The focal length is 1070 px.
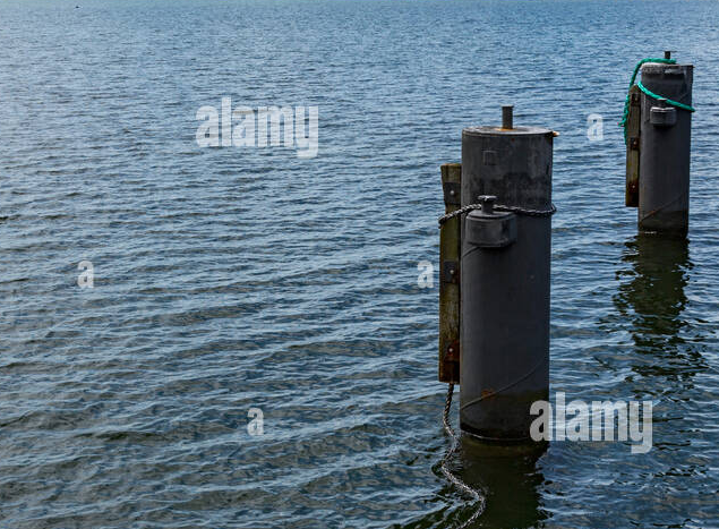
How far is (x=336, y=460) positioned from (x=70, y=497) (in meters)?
3.27

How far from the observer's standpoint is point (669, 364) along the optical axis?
1713 cm

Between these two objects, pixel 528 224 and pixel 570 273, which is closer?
pixel 528 224

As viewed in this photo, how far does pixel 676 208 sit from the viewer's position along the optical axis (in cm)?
2257

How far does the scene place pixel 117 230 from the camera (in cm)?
2494

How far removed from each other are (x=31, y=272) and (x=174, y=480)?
9.83 m

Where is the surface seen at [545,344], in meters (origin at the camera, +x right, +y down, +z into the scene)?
(2.13, 0.91, 12.79)

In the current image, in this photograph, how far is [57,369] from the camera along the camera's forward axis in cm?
1621

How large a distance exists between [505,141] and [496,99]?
45.6 meters

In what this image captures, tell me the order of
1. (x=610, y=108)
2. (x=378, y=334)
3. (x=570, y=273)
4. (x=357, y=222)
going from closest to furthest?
(x=378, y=334) → (x=570, y=273) → (x=357, y=222) → (x=610, y=108)

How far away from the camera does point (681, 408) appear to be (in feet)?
50.6

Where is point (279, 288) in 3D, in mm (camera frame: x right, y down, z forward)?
(-1554, 453, 20653)

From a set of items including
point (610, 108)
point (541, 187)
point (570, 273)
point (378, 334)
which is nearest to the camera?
point (541, 187)

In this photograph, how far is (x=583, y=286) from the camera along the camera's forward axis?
2100 centimetres

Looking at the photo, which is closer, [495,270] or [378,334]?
[495,270]

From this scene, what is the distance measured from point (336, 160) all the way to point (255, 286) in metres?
14.9

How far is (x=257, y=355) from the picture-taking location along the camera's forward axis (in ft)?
56.0

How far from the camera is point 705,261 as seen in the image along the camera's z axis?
74.7 ft

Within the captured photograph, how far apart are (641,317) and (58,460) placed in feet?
34.6

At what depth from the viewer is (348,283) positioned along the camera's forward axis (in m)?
21.0

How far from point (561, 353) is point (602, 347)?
33.4 inches

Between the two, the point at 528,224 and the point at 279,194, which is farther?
the point at 279,194

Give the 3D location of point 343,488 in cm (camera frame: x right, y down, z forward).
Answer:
(-20, 262, 1288)
